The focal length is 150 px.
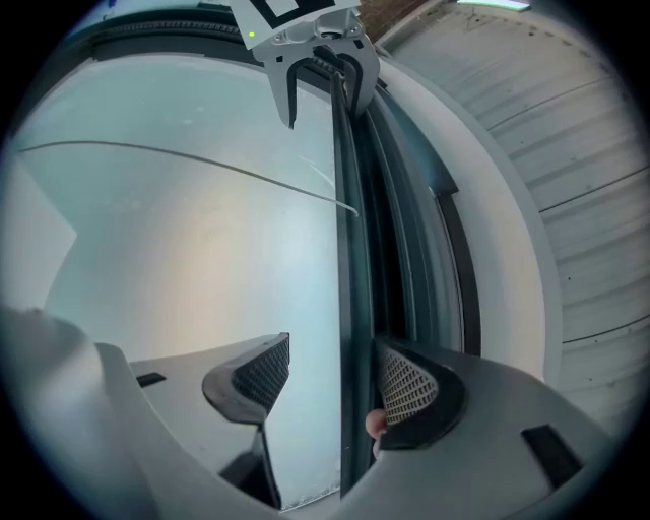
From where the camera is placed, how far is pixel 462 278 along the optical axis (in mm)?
549

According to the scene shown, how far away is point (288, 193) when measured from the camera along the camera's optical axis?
168 mm

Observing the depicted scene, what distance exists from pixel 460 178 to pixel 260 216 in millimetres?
974

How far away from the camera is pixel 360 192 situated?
12.3 centimetres

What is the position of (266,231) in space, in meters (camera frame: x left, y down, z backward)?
(0.060, -0.030, -0.144)

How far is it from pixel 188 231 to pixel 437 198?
949 mm

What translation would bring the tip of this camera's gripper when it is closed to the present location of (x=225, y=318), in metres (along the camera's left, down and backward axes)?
(0.076, -0.006, -0.001)

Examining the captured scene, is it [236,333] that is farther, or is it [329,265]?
[329,265]

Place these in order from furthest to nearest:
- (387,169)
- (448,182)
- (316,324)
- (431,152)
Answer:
(448,182) > (431,152) > (316,324) > (387,169)

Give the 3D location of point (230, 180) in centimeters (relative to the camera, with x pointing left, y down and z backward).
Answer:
(10.0, -8.3, -13.1)

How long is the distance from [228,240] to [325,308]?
0.117 metres

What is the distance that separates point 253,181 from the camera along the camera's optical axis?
0.146 metres

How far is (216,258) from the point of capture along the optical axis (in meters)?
0.113

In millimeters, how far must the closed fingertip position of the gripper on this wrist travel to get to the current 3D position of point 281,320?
44

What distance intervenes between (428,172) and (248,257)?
74.4 cm

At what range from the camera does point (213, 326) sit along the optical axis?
100 mm

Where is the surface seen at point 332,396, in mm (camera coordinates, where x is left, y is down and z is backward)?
(-5, 150, -137)

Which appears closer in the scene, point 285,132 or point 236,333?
point 236,333

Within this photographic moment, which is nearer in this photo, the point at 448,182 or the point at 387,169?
the point at 387,169

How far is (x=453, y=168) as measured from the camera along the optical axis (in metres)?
0.622

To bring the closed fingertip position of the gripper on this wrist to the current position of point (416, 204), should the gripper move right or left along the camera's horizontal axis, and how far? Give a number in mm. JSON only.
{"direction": "right", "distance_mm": 79}

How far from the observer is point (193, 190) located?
10.9 centimetres

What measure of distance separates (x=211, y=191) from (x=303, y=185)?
0.349 feet

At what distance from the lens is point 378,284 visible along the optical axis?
108 mm

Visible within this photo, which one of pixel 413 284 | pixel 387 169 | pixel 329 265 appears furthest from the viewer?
pixel 329 265

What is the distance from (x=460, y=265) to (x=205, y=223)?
0.842m

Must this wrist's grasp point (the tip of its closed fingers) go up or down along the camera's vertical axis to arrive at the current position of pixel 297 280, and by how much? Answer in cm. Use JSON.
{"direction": "up", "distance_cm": 3.3}
